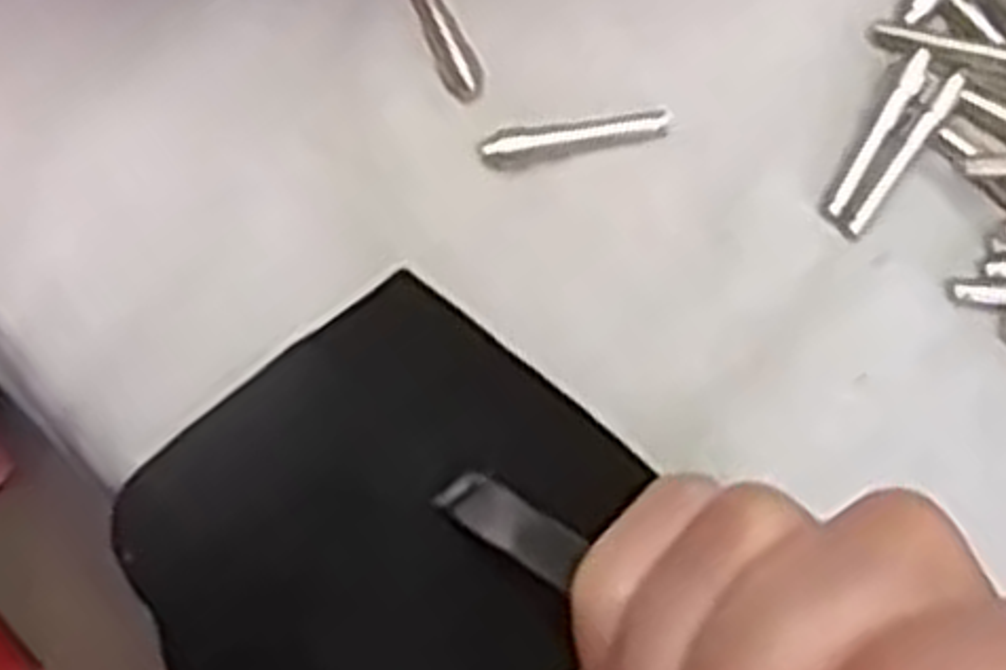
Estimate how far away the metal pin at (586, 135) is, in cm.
26.0
